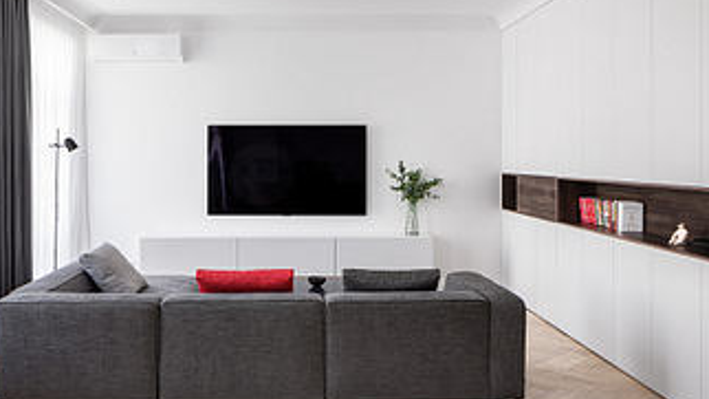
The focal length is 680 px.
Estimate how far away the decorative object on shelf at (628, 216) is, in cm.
439.8
